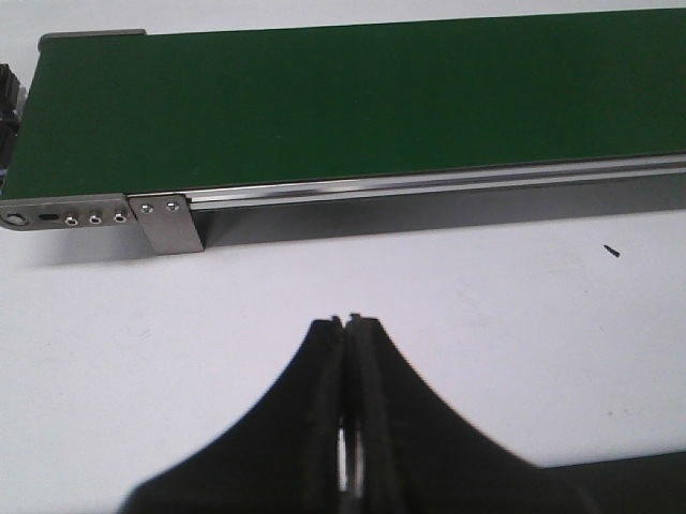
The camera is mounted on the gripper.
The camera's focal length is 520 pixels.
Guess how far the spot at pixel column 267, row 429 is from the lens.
7.4 centimeters.
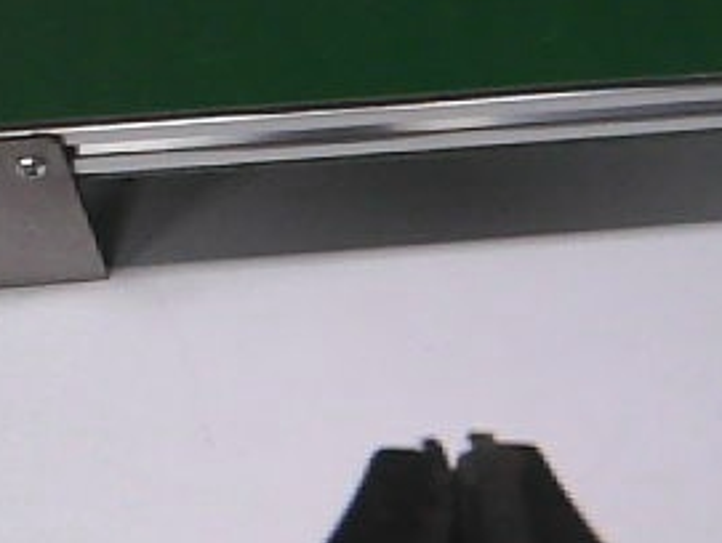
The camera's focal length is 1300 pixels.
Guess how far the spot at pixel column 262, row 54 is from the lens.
34.1 centimeters.
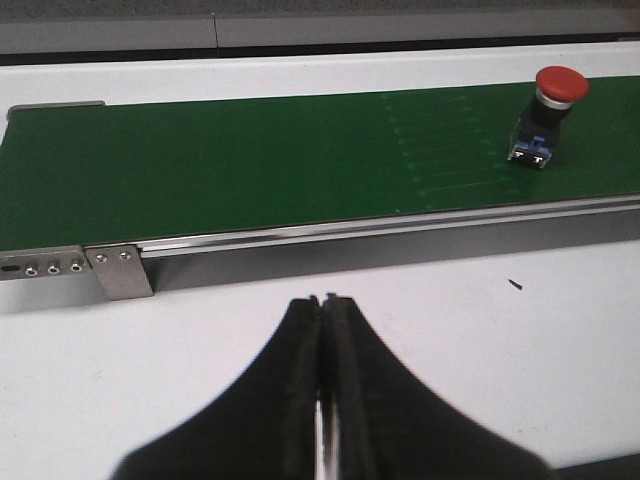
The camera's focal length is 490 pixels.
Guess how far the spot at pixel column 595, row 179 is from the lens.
40.2 centimeters.
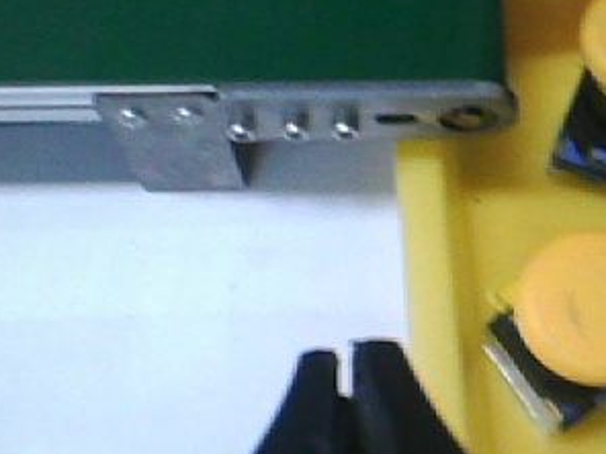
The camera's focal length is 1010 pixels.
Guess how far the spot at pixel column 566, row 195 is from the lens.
32.2 centimeters.
